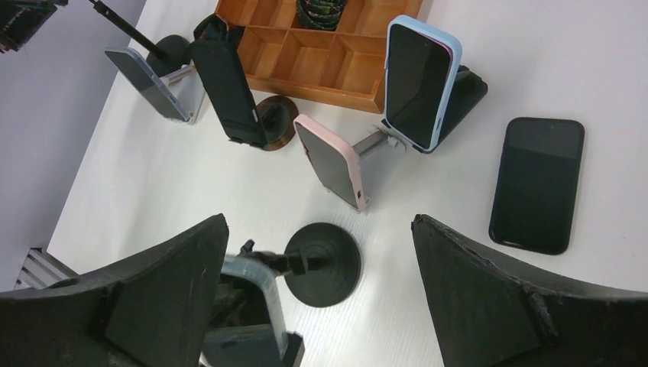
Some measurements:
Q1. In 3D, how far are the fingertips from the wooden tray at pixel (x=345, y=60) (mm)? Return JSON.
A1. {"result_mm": 405}

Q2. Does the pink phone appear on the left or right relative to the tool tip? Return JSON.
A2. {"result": "right"}

